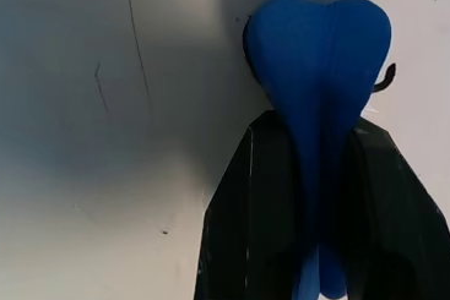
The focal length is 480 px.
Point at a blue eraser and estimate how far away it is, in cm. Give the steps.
Position in the image: (321, 59)
Endpoints: (318, 1), (318, 296)
Apparent span = 296 - 1 = 295 px
Real span ≈ 6.8 cm
Distance from the camera = focal length · real span / apparent span = 480 · 6.8 / 295 = 11.1 cm
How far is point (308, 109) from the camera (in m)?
0.108
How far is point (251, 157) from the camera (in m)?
0.097
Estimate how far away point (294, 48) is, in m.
0.107
